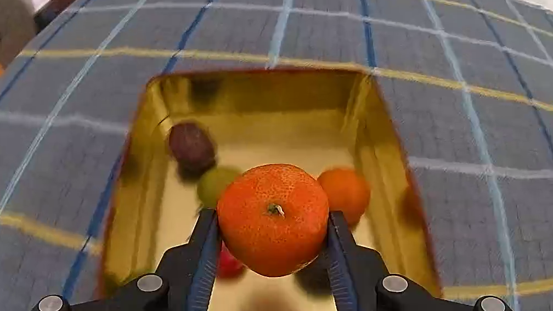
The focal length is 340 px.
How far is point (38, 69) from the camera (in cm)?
33.6
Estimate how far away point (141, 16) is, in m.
0.40
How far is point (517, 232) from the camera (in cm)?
21.0
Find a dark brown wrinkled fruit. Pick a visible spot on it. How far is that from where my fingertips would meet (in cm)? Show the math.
Where the fingertips would meet: pixel (269, 218), depth ≈ 13.1 cm
Dark brown wrinkled fruit: pixel (191, 144), depth ≈ 23.5 cm
Forward = object depth - fingertip depth = 23.5 - 13.1 = 10.4 cm
Right of the fingertips ≈ -5.6 cm
Down from the fingertips ≈ -2.5 cm
Straight-line distance = sqrt(forward^2 + right^2 + down^2) = sqrt(10.4^2 + (-5.6)^2 + (-2.5)^2) = 12.1 cm
